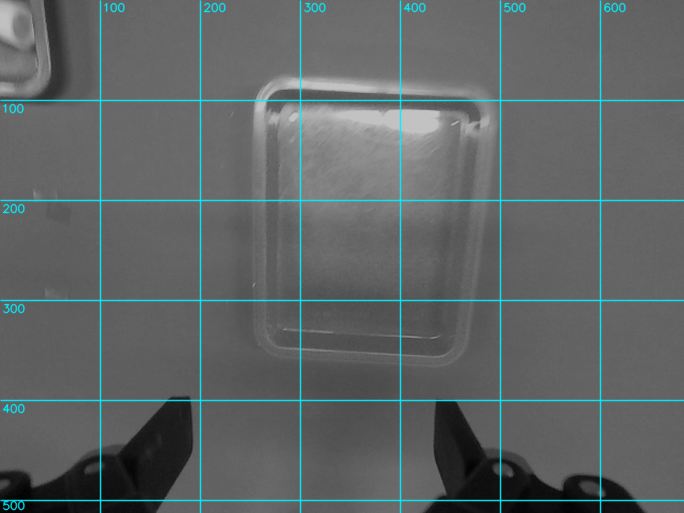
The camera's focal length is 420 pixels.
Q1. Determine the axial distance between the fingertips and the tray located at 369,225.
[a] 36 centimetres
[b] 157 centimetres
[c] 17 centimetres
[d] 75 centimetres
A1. a

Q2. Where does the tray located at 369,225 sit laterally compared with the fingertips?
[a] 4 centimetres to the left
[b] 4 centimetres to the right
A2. b

